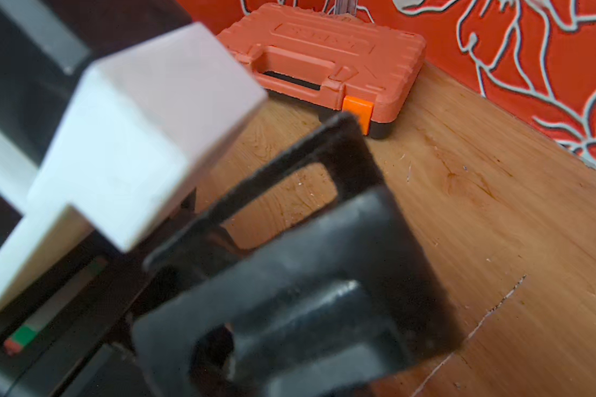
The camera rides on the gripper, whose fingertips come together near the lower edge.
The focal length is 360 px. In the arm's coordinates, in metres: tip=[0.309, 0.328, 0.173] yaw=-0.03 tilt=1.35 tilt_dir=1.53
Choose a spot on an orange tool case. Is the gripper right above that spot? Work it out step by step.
Orange tool case: pixel (323, 67)
Spot straight below the gripper: below the picture
Gap right in the picture ≈ 0.040 m
Gap up in the picture ≈ 0.378 m
Picture right, in the arm's axes = (cos(yaw), sin(yaw)) = (cos(-0.03), sin(-0.03)) = (1.000, -0.030)
Picture up, in the arm's axes = (-sin(yaw), cos(yaw)) = (0.030, 1.000)
Move = gap right × picture right + gap up × picture up = 0.040 × (1.000, -0.030) + 0.378 × (0.030, 1.000) = (0.051, 0.377) m
Target = tip + move = (0.309, 0.328) + (0.051, 0.377) = (0.360, 0.705) m
Length of the move = √(0.051² + 0.377²) = 0.380 m
Lined up (within 0.02 m)? 0.380 ≥ 0.02, so no
